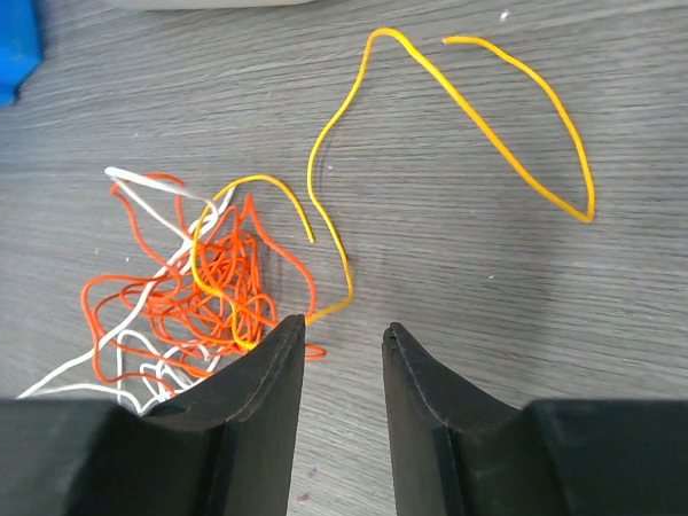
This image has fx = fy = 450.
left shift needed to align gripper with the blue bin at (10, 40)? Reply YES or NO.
YES
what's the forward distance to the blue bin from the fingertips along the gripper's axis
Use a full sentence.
Measured along the approach axis, the fingertips are short of the blue bin by 22.4 cm.
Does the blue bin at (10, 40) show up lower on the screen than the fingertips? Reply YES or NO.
NO.
